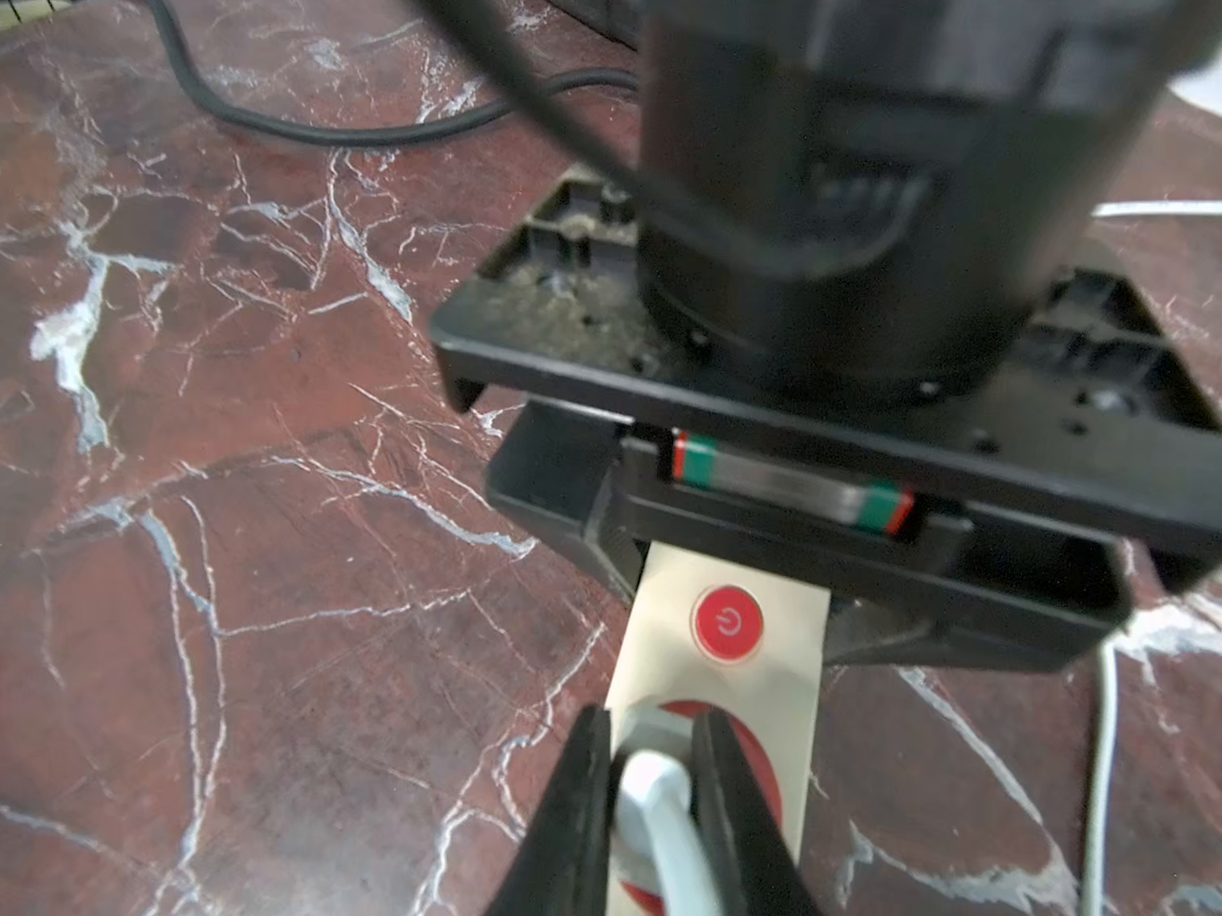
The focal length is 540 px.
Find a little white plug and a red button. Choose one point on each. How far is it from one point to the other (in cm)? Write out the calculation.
Little white plug: at (655, 824), depth: about 6.9 cm
Red button: at (729, 623), depth: about 12.8 cm
Offset in the image plane: about 1.9 cm
Depth offset = 12.8 - 6.9 = 5.9 cm
Distance = sqrt(offset in the image plane^2 + depth offset^2) = sqrt(1.9^2 + 5.9^2) = 6.2 cm
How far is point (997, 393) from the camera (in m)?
0.067
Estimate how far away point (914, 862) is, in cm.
13.2
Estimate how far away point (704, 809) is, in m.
0.069
